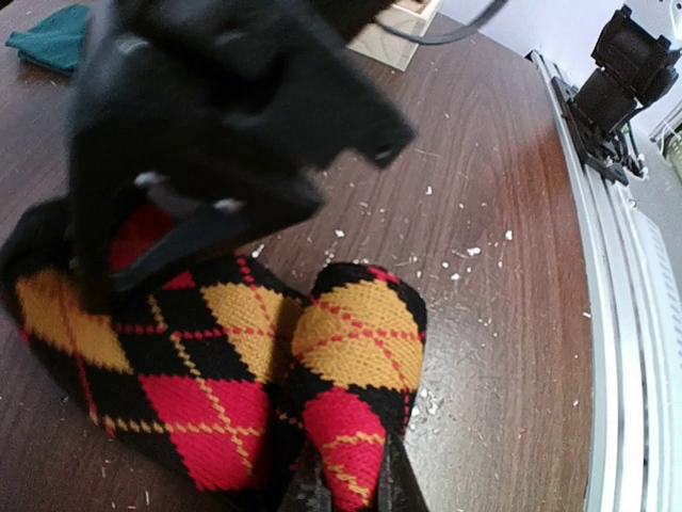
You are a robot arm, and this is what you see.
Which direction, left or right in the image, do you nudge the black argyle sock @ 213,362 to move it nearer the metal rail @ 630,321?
Right.

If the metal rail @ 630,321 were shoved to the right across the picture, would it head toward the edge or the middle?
The edge.

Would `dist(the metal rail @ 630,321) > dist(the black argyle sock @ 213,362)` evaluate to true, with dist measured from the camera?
Yes.

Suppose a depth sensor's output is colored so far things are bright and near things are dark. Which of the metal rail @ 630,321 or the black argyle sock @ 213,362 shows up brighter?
The metal rail.

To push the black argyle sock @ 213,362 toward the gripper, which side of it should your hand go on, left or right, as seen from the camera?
Left.

